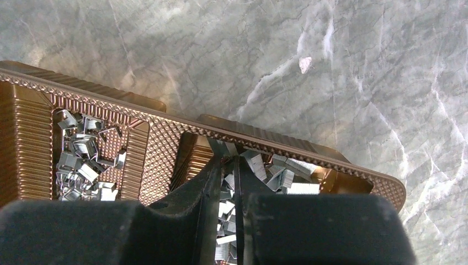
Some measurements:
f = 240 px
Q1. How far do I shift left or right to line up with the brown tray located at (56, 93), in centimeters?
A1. Left by 7.1 cm.

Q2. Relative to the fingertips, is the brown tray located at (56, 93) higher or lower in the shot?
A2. Higher.

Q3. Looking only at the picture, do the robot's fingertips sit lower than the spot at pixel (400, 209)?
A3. No.

